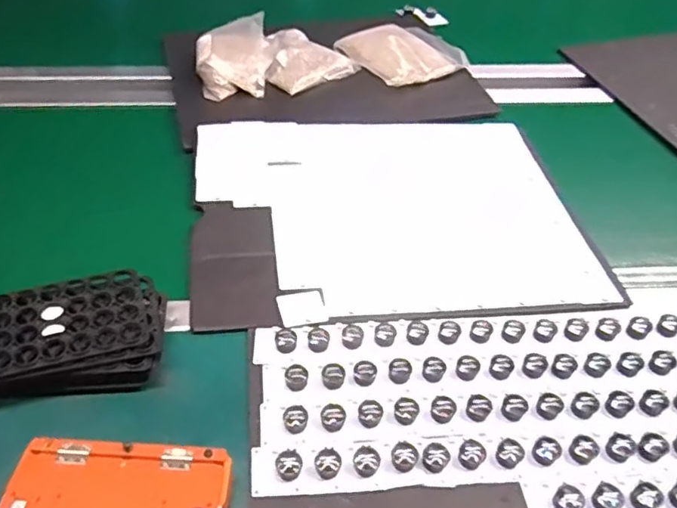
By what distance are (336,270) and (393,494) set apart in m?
0.267

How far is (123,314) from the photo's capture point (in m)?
0.570

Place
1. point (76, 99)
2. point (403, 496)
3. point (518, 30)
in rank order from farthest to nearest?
point (518, 30) → point (76, 99) → point (403, 496)

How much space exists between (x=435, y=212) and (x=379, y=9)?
2.682ft

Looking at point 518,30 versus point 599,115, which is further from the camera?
point 518,30

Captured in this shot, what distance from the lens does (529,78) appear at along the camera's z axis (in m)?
1.039

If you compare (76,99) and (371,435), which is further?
(76,99)

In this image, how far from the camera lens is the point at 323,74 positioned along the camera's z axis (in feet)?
3.159

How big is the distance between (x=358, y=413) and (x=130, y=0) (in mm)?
1141

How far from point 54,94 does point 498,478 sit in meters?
0.826

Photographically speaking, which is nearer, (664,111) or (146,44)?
(664,111)

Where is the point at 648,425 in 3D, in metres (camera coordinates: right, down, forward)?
(0.282, 0.157, 0.569)

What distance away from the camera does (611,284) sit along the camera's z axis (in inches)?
27.68

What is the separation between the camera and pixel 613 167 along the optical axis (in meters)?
0.915

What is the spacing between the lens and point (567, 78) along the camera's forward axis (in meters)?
1.043

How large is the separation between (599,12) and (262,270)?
1256 mm

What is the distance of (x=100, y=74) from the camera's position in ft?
3.111

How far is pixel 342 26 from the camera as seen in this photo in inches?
44.77

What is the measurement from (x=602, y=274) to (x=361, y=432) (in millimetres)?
360

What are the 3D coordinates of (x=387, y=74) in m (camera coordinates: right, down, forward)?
(0.075, -0.284, 0.971)

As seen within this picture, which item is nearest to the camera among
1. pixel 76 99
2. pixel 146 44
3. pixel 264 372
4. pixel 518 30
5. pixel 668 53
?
pixel 264 372

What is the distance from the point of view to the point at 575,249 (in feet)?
2.465

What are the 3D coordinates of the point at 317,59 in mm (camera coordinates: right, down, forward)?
(-35, -311, 972)
